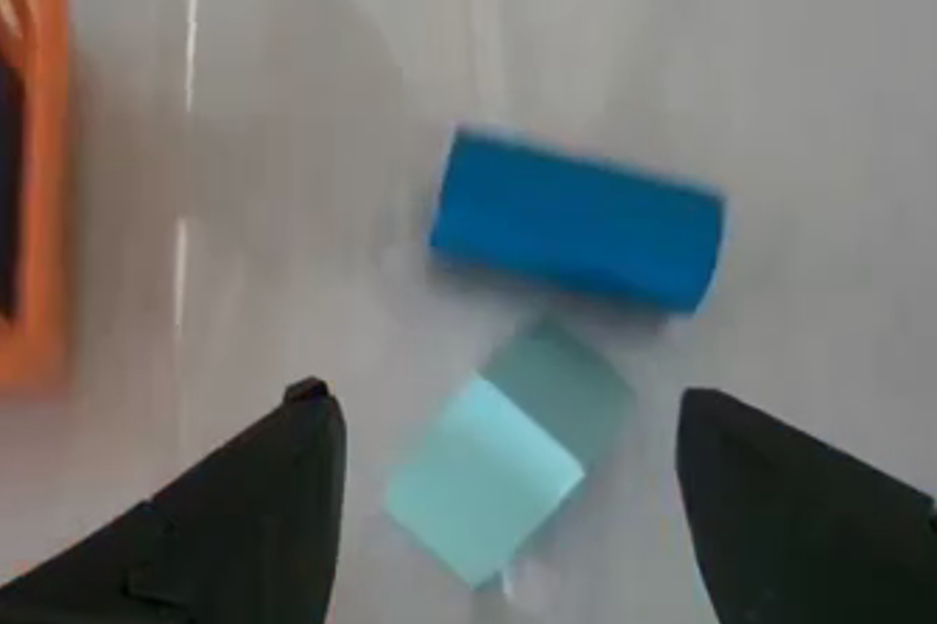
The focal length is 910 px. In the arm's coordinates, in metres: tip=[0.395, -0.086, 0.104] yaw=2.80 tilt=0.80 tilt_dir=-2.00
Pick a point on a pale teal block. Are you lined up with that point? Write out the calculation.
Pale teal block: pixel (482, 479)
Where the gripper would land if it went straight down: (442, 545)
Error right in the picture ≈ 0.008 m
Error up in the picture ≈ 0.011 m
Picture right, in the arm's axes = (cos(yaw), sin(yaw)) = (cos(2.80), sin(2.80)) = (-0.942, 0.335)
Picture up, in the arm's axes = (-sin(yaw), cos(yaw)) = (-0.335, -0.942)
Move = error right · picture right + error up · picture up = 0.008 · (-0.942, 0.335) + 0.011 · (-0.335, -0.942) = (-0.011, -0.008) m
Target = tip + move = (0.395, -0.086) + (-0.011, -0.008) = (0.384, -0.094) m
Length of the move = √((-0.011)² + (-0.008)²) = 0.014 m
Lined up (within 0.02 m)? 0.014 < 0.02, so yes
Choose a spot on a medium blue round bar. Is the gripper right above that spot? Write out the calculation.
Medium blue round bar: pixel (580, 228)
Where the gripper would land if it went straight down: (442, 545)
Error right in the picture ≈ 0.029 m
Error up in the picture ≈ 0.064 m
Picture right, in the arm's axes = (cos(yaw), sin(yaw)) = (cos(2.80), sin(2.80)) = (-0.942, 0.335)
Picture up, in the arm's axes = (-sin(yaw), cos(yaw)) = (-0.335, -0.942)
Move = error right · picture right + error up · picture up = 0.029 · (-0.942, 0.335) + 0.064 · (-0.335, -0.942) = (-0.049, -0.051) m
Target = tip + move = (0.395, -0.086) + (-0.049, -0.051) = (0.346, -0.137) m
Length of the move = √((-0.049)² + (-0.051)²) = 0.071 m
Lined up (within 0.02 m)? 0.071 ≥ 0.02, so no
